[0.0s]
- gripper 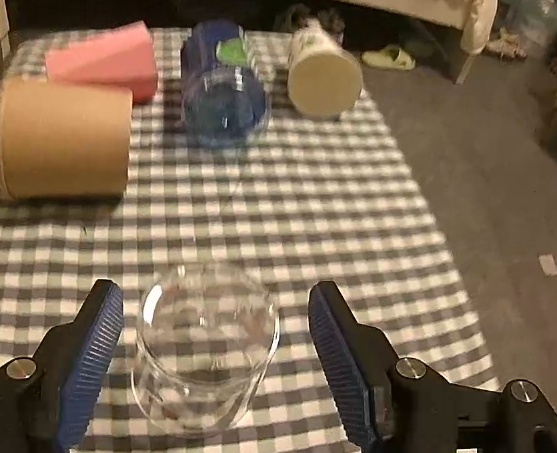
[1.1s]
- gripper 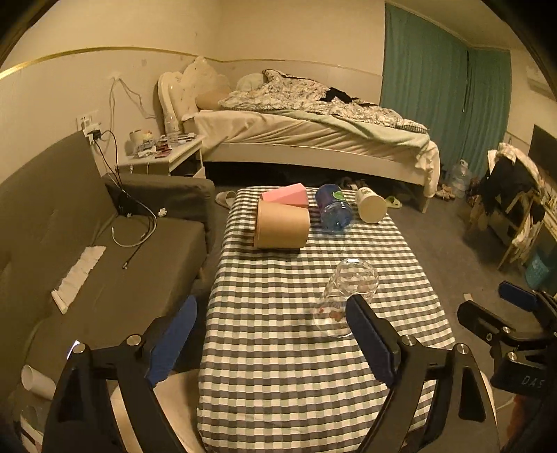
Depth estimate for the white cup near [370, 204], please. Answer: 444 mm
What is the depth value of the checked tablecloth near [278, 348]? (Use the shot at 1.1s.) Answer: 252 mm
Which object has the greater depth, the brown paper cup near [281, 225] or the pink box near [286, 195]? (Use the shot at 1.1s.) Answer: the pink box
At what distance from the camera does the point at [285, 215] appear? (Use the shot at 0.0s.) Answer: 311 mm
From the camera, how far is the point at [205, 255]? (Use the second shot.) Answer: 886 mm
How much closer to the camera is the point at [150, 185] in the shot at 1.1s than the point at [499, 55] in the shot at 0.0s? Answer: 1159 mm
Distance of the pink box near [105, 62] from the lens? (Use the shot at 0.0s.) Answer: 302 mm
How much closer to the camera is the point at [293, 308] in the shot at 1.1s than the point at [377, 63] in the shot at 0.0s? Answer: 1181 mm
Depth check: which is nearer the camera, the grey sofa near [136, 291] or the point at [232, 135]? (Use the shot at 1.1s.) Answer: the grey sofa near [136, 291]
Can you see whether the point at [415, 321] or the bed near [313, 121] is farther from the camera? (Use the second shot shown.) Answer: the bed near [313, 121]
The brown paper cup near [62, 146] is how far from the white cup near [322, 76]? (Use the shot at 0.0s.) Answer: 236 mm
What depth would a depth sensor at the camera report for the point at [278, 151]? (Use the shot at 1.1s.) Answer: 1367 mm
